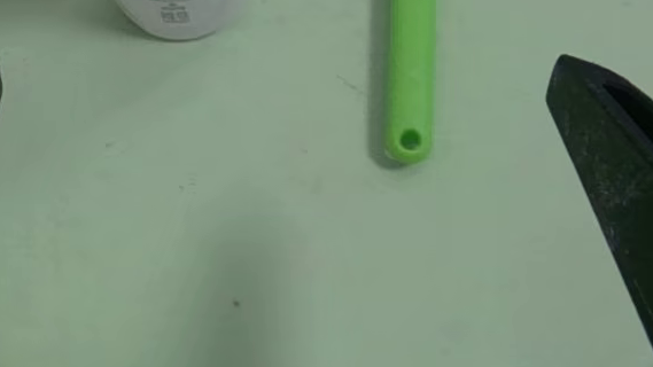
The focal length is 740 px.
Q1. Estimate the true distance between the surface at <69, 148> and the surface at <352, 137>.
A1. 9.1 cm

Q2. Depth of the surface at <195, 193> from the viewer?
A2. 22.7 cm

Q3. Estimate how far from the lens the surface at <514, 115> is.
A3. 24.5 cm

Q4. What distance is the surface at <340, 272> from the camera at?
A4. 22.3 cm

Q5. Along the viewing direction, how far away is the surface at <239, 196>?
A5. 22.8 cm

Q6. At what distance from the camera does the surface at <137, 263> appear?
A6. 21.9 cm

